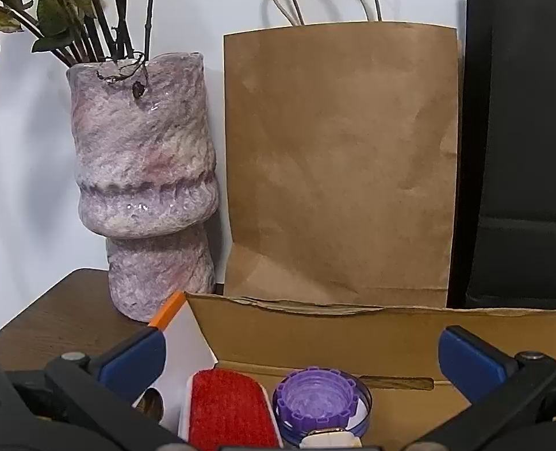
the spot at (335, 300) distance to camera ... 0.356 meters
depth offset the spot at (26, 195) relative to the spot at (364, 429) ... 0.265 meters
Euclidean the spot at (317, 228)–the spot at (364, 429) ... 0.166 meters
